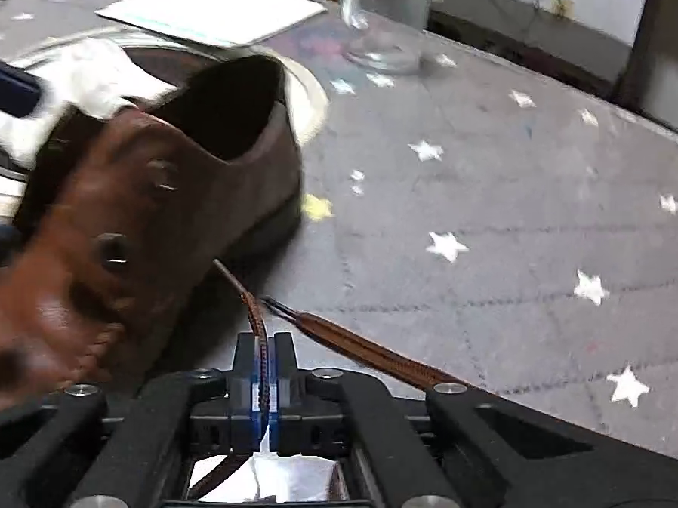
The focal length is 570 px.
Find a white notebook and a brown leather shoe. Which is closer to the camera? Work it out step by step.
White notebook: pixel (204, 10), depth ≈ 58.3 cm
Brown leather shoe: pixel (188, 185), depth ≈ 19.4 cm
Depths: 19.4 < 58.3
Answer: brown leather shoe
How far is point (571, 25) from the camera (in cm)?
192.7
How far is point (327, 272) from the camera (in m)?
0.277
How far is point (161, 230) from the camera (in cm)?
18.8
